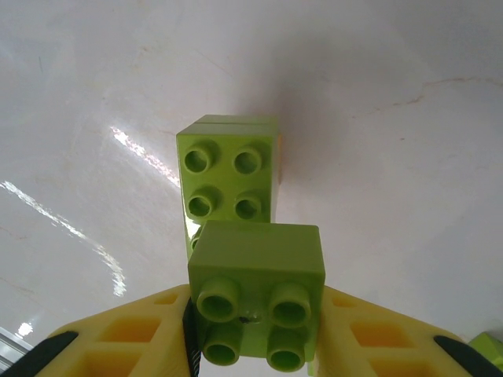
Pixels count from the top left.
Q: How wide is the big oblong green brick at (257, 274) from the gripper's point of view?
Options: 0.7in | 1.2in
A: 1.2in
Q: What's the camera's distance to the big oblong green brick at (257, 274)?
Options: 2.8in | 1.8in
A: 2.8in
